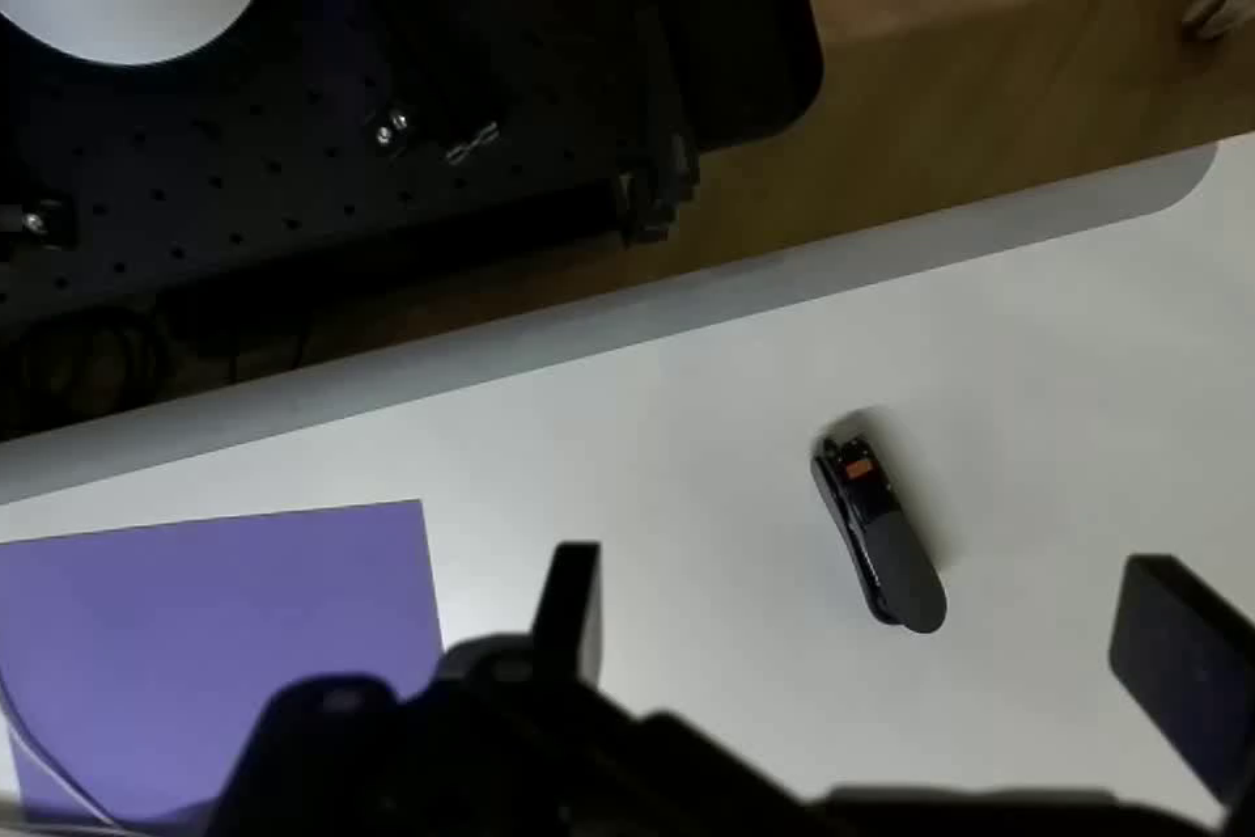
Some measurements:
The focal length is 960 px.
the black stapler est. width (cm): 4.2
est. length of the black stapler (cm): 14.3
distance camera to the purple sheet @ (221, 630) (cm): 58.7
